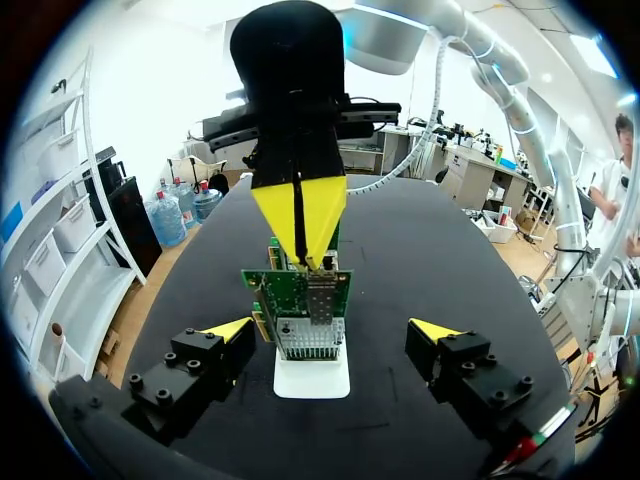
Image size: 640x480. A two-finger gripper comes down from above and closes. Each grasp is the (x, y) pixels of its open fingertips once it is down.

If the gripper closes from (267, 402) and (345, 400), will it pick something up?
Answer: No

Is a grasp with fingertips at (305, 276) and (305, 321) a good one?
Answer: No

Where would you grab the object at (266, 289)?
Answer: [[232, 301], [364, 292]]

